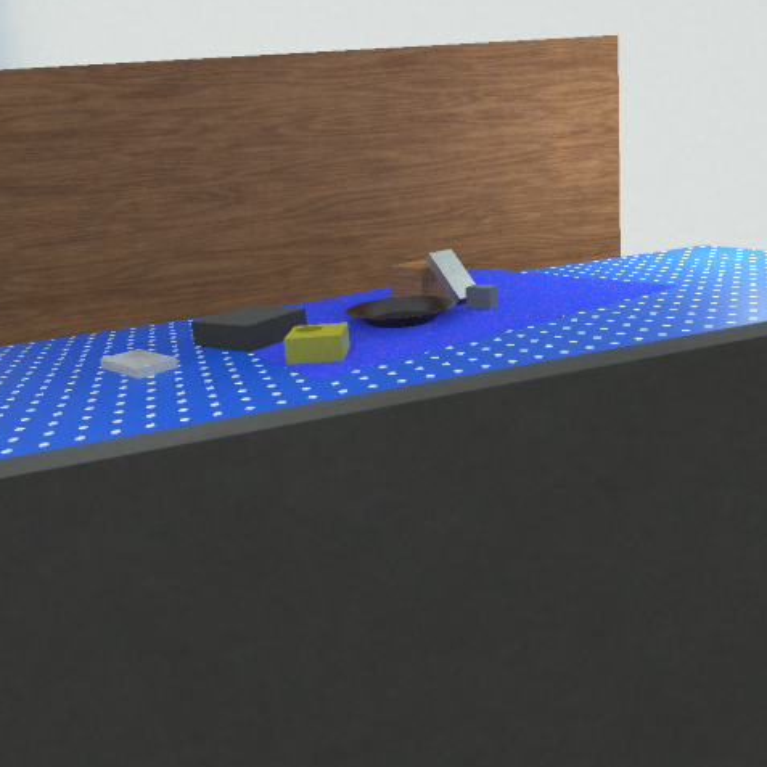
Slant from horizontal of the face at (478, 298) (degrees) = 90
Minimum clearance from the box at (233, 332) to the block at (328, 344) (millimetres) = 51
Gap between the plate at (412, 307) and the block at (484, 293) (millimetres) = 25
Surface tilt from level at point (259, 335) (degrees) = 90
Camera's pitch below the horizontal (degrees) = 17
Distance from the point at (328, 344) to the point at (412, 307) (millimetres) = 247
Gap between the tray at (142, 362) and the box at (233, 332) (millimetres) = 68
